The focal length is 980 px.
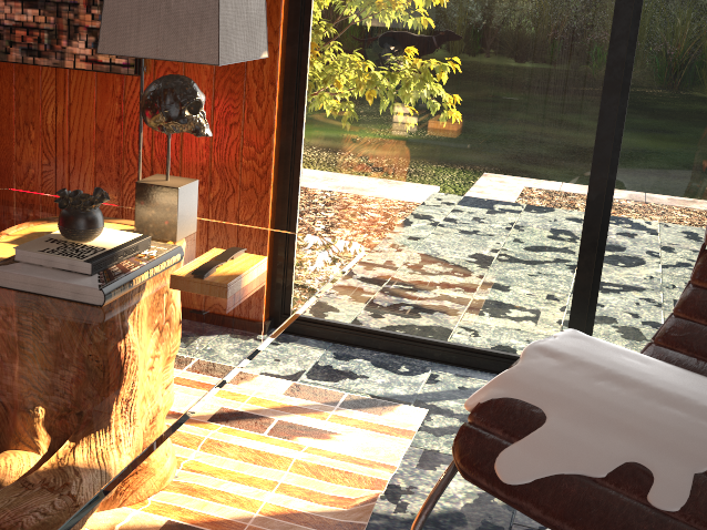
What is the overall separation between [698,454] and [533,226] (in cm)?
151

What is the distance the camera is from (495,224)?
11.0 ft

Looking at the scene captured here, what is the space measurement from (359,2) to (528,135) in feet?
2.35

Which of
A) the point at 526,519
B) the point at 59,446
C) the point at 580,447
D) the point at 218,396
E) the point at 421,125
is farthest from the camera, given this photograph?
the point at 421,125

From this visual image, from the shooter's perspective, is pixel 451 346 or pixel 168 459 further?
pixel 451 346

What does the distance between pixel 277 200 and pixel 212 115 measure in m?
0.38

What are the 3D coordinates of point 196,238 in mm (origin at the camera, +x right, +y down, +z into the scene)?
(-398, -66, 2475)

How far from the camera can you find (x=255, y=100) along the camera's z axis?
340 cm

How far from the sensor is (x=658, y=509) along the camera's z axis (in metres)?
1.84

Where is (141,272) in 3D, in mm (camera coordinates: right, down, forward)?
(-454, 16, 2078)

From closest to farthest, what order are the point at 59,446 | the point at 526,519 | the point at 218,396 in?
the point at 59,446
the point at 526,519
the point at 218,396

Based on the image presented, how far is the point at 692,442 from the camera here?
192cm

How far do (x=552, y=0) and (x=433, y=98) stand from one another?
1.59 ft

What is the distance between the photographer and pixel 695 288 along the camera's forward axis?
9.01 feet

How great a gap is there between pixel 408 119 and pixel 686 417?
165cm

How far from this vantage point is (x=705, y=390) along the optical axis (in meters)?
2.04

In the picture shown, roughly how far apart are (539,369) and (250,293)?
2.10ft

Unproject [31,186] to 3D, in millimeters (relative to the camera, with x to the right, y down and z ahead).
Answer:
(-1255, -304, 3738)

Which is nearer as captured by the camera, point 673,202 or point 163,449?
point 163,449

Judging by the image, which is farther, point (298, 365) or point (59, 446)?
point (298, 365)

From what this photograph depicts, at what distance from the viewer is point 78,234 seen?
210 centimetres

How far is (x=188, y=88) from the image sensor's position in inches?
92.6

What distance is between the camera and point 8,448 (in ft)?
4.48
